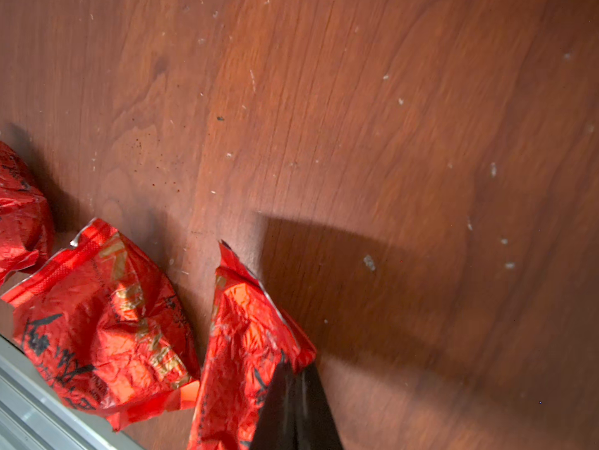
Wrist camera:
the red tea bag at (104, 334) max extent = 8.1 cm
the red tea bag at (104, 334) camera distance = 11.6 cm
